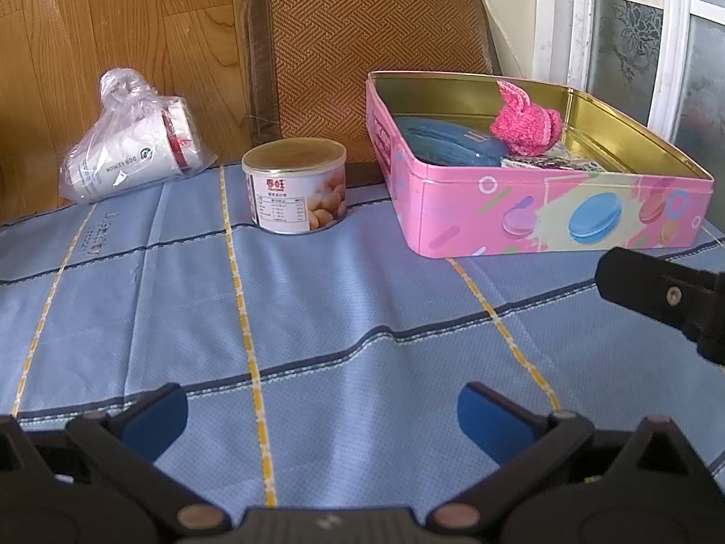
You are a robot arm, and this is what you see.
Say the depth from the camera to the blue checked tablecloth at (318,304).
Around 266 millimeters
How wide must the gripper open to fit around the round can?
Around 77 millimeters
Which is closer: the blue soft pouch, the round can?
The round can
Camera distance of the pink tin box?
Around 273 millimeters
